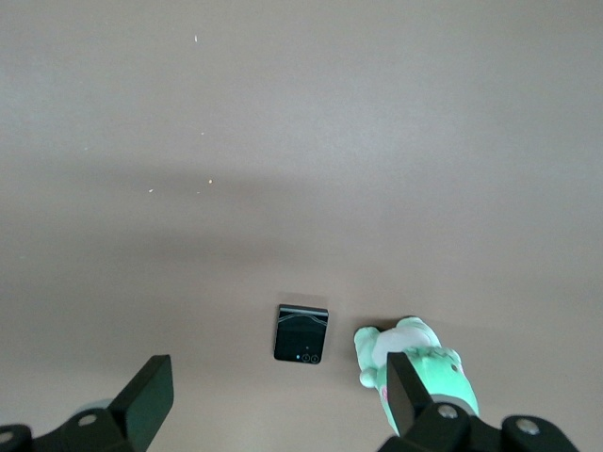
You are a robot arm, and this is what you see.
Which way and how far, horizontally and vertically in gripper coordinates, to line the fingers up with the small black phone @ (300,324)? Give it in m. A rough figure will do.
right by 0.01, down by 0.12
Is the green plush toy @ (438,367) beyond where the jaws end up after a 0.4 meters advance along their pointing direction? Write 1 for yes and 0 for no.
0
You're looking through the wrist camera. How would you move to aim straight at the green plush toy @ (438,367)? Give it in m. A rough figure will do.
right by 0.15, down by 0.11
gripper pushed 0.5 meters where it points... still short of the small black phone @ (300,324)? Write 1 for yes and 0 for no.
0
